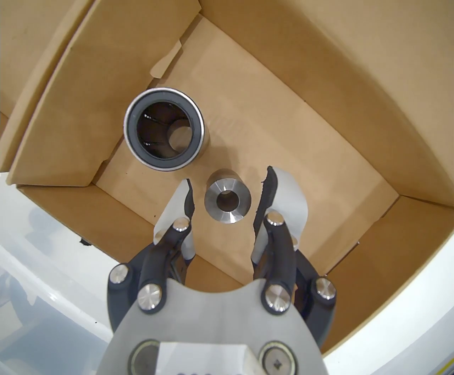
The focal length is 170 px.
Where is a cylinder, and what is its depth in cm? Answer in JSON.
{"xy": [166, 133], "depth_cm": 16.3}
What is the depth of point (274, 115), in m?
0.17
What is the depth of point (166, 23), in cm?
12.7
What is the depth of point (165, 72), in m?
0.16
